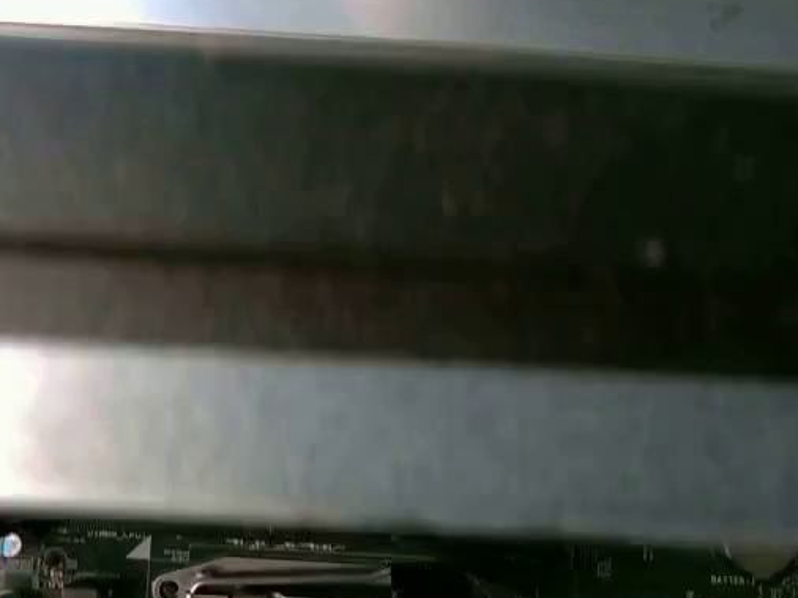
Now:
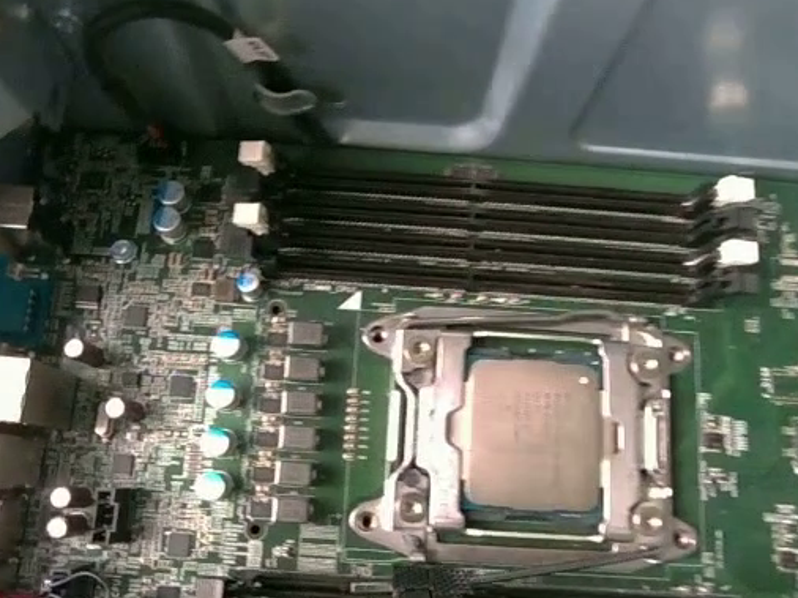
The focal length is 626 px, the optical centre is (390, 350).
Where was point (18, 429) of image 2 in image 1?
out of view
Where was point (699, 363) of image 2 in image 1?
out of view
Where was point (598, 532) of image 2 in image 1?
out of view
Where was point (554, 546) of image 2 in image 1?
out of view
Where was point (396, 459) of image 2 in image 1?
out of view
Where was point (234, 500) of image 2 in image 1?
out of view
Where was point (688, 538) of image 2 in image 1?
out of view
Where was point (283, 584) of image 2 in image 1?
out of view
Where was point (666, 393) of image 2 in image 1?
out of view
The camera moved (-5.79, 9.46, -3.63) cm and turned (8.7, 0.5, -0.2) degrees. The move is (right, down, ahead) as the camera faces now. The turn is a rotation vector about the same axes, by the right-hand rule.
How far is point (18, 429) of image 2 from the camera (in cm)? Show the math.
Match in image 1: out of view, so can't triangulate
Estimated depth ≈ 16.8 cm
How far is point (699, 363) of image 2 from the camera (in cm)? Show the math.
Match in image 1: out of view, so can't triangulate
Estimated depth ≈ 19.6 cm
